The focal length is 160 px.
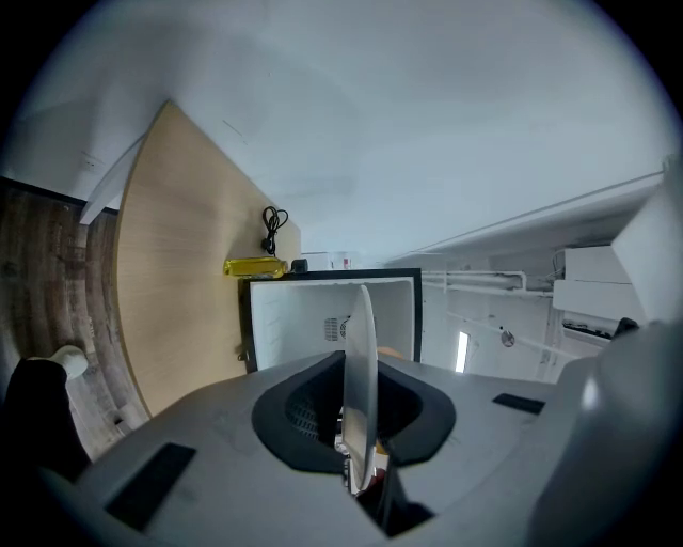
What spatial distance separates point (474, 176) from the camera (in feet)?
1.314

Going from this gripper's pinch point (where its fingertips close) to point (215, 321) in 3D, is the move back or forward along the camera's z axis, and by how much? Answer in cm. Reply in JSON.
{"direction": "forward", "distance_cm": 17.1}

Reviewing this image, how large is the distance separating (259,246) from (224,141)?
323 mm

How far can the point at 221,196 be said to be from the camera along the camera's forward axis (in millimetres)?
300

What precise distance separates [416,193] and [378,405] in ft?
2.222

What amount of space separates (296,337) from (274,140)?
59.9cm

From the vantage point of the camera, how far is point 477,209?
2.170 ft

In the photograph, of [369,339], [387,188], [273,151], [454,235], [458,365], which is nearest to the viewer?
[369,339]

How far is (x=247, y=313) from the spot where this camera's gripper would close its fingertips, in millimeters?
359

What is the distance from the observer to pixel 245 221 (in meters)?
0.415

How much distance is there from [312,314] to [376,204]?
21.14 inches

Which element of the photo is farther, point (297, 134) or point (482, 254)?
point (482, 254)

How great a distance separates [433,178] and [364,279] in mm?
420

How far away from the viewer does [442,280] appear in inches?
94.20

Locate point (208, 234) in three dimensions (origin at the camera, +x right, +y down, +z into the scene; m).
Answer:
(-0.281, -0.078, 0.271)

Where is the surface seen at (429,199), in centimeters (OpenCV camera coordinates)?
(36.0, -30.9, 60.4)

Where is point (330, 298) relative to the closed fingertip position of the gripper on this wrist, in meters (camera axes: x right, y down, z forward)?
(-0.058, 0.040, 0.451)

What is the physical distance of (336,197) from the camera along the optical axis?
600 mm

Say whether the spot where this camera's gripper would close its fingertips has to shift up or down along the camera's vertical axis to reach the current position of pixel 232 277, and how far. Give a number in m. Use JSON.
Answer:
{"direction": "up", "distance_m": 0.041}

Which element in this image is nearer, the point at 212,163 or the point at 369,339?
the point at 369,339

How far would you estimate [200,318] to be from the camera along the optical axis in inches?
9.45

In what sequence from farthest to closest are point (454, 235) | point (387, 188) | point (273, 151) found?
1. point (454, 235)
2. point (387, 188)
3. point (273, 151)

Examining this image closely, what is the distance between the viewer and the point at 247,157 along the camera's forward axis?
0.321 meters

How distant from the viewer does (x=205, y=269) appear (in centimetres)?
26.4

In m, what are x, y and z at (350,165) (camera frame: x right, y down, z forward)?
(0.017, -0.300, 0.403)

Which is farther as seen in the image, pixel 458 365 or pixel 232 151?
pixel 458 365

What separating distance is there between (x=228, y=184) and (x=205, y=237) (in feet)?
0.520
